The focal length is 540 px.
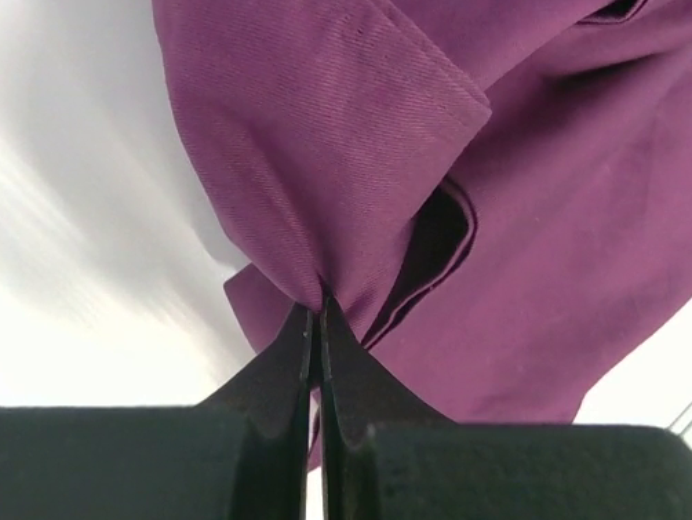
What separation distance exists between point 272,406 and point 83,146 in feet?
0.566

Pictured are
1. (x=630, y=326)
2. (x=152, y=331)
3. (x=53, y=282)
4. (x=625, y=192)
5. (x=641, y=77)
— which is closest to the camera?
(x=53, y=282)

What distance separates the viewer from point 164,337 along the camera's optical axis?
24.3 cm

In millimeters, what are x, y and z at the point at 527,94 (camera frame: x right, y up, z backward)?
(82, 75, -245)

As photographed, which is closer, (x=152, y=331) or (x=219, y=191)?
(x=219, y=191)

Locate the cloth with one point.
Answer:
[423, 75]

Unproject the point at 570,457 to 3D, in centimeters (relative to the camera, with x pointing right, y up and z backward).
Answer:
(1.4, -1.2, -3.3)

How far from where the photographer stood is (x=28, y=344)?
0.719 ft

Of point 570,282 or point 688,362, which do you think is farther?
point 688,362

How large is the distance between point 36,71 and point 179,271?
9.8 cm

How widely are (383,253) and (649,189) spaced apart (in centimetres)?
22.2

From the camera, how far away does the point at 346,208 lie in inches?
5.79

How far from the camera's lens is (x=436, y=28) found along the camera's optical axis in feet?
0.534

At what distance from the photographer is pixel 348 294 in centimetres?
15.7

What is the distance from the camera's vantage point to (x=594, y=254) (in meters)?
0.313

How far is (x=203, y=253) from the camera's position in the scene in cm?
24.2

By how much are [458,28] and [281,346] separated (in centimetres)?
11.4

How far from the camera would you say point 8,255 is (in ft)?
0.680
